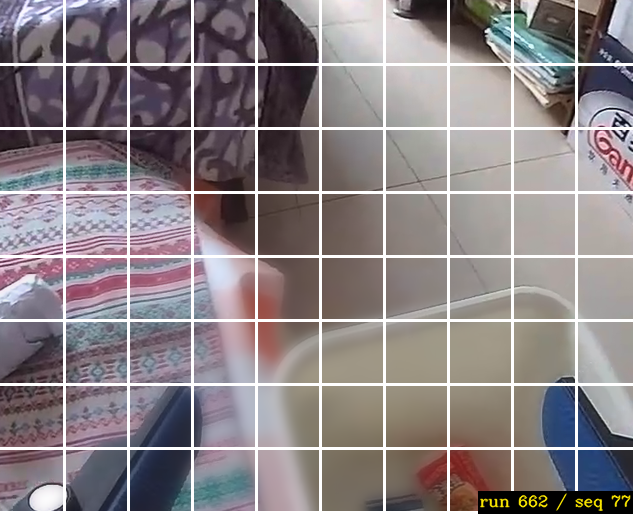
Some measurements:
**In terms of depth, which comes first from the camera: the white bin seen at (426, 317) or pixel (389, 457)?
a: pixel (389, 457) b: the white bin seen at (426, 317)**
b: the white bin seen at (426, 317)

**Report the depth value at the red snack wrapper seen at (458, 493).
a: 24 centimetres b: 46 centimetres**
b: 46 centimetres

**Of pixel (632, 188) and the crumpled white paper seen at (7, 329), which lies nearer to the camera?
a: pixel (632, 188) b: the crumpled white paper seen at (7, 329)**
b: the crumpled white paper seen at (7, 329)

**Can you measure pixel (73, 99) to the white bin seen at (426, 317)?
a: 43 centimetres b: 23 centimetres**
a: 43 centimetres

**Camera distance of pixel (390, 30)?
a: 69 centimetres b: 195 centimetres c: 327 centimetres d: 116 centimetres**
d: 116 centimetres

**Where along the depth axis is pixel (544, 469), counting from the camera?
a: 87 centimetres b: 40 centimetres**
b: 40 centimetres

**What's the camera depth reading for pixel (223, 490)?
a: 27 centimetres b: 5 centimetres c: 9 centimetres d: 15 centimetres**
a: 27 centimetres

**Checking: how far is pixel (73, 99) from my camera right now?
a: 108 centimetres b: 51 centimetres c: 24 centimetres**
b: 51 centimetres

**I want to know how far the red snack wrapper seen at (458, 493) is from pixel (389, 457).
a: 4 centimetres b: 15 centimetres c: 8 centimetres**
c: 8 centimetres

